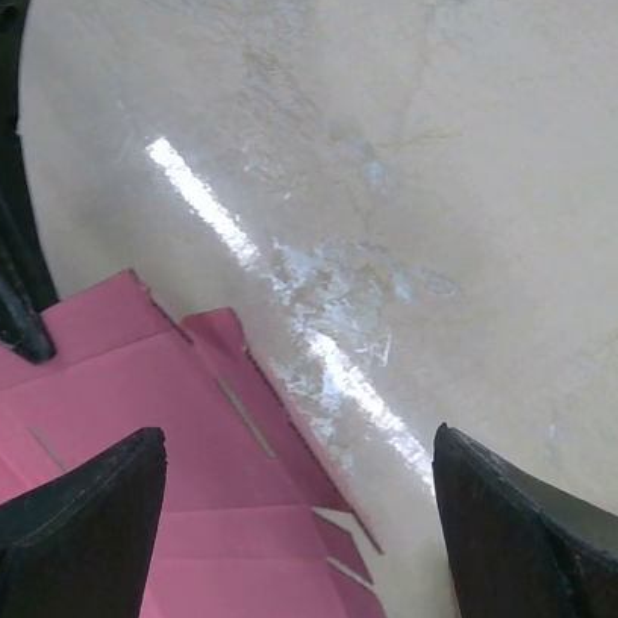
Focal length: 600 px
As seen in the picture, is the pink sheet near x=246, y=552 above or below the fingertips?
Below.
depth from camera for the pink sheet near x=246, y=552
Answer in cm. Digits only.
22.4
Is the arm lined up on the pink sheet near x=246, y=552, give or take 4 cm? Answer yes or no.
No.
